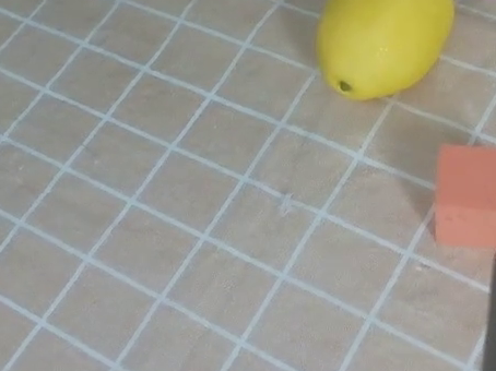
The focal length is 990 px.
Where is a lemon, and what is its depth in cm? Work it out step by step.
Location: (387, 14)
Opposite edges: (326, 3), (439, 53)
Size in the image = √((439 - 326)² + (53 - 3)²) = 124 px
Actual size ≈ 6.5 cm
Distance = focal length × actual size / size in the image = 990 × 6.5 / 124 = 51.9 cm
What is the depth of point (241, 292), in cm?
49.1
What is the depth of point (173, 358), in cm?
47.8
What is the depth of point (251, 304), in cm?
48.7
